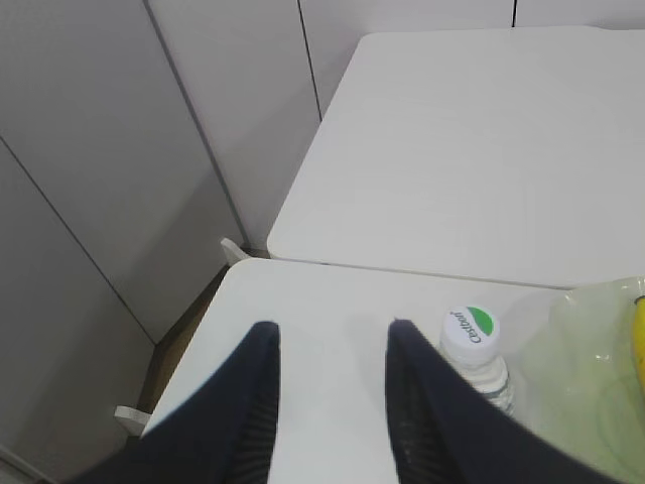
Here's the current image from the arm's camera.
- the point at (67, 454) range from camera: 0.968 metres
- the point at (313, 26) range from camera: 1.012 metres
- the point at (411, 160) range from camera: 0.679 metres
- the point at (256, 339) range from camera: 0.105 metres
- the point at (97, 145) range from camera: 1.036 metres
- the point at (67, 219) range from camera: 1.010 metres
